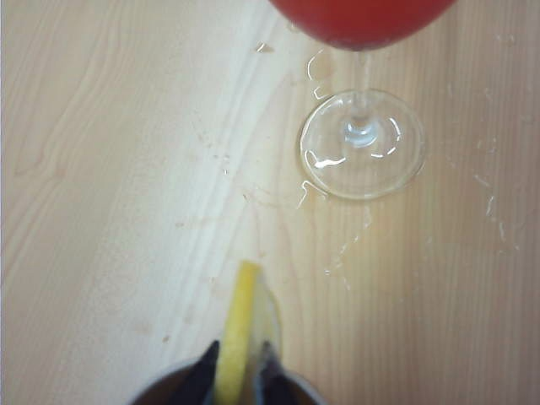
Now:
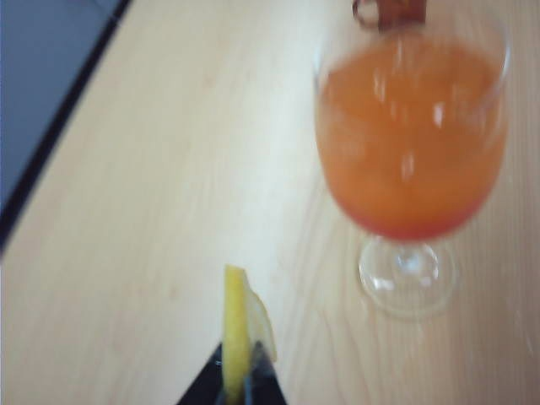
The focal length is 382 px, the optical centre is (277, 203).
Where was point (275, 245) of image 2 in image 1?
[196, 115]
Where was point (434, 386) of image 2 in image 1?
[379, 280]
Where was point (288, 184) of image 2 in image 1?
[218, 39]
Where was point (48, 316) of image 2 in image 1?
out of view
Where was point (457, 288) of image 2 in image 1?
[420, 164]
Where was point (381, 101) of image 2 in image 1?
out of view
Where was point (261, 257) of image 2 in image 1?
[178, 130]
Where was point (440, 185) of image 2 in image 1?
out of view
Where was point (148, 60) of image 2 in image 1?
out of view
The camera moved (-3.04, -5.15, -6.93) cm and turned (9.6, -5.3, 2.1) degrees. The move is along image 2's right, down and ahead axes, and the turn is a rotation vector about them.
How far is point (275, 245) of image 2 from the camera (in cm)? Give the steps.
Match in image 1: (196, 115)
Lens distortion: small
Without the rotation = (196, 115) rotated by (-9.6, 5.3, -2.1) degrees = (232, 184)
Disparity in y = 184 - 245 = -61 px
Pixels from centre = 184 - 203 = -19 px
Depth = (focal length × move down - pixels from centre × move ahead) / disparity = (382 × (-5.15) - (-19) × (-6.93)) / (-61) = (-1967.3 - 131.67) / (-61) = -2098.97 / (-61) = 34.4 cm
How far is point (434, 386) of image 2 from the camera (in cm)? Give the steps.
Match in image 1: (379, 280)
Lens distortion: small
Without the rotation = (379, 280) rotated by (-9.6, 5.3, -2.1) degrees = (428, 348)
Disparity in y = 348 - 386 = -38 px
Pixels from centre = 348 - 203 = 145 px
Depth = (focal length × move down - pixels from centre × move ahead) / disparity = (382 × (-5.15) - 145 × (-6.93)) / (-38) = (-1967.3 - (-1004.85)) / (-38) = -962.45 / (-38) = 25.3 cm
